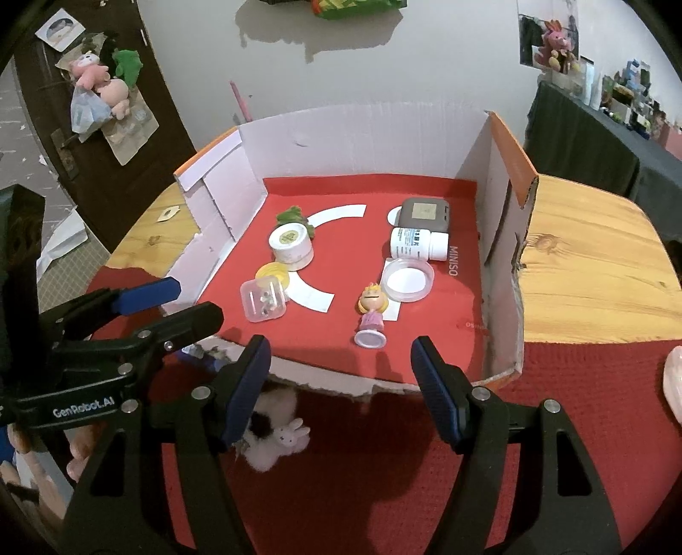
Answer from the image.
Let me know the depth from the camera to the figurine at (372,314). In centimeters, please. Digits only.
18.1
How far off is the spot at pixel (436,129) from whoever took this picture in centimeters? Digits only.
20.9
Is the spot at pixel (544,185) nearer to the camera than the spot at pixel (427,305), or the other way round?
spot at pixel (427,305)
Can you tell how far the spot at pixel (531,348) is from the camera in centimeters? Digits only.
15.3
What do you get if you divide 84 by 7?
Dividing 84 by 7 gives 12.
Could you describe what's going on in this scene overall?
A black gripper reaches toward an open cardboard box with a red bottom, which holds a few small items such as a doll and containers. The box is on a wooden table partly covered by a red cloth. Behind it are a pale wall, a dark door with plush toys hanging on it, and a cluttered side table.
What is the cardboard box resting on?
A wooden table with a red cloth
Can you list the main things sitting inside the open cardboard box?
Doll figurine, white bottle, round containers, small clear case, grey square object, green leafy item
